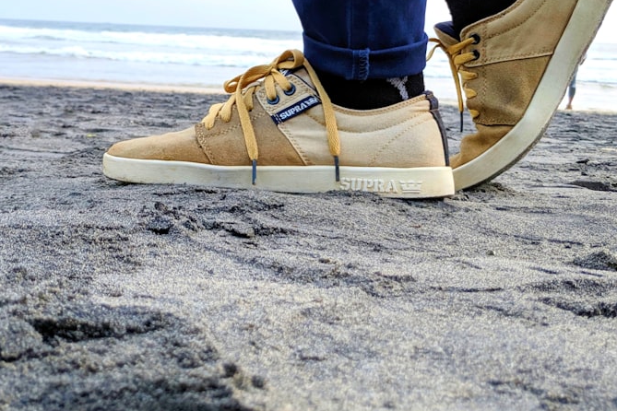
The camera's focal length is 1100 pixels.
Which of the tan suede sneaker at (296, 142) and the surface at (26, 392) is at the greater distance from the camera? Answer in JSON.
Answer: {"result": "tan suede sneaker at (296, 142)"}
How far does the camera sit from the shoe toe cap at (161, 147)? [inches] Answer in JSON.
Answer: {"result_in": 37.5}
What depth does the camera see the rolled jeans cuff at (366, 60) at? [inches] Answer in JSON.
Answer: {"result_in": 35.1}
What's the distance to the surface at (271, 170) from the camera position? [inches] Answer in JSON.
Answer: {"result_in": 36.7}
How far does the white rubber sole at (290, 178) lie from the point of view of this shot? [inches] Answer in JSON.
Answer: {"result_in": 36.6}
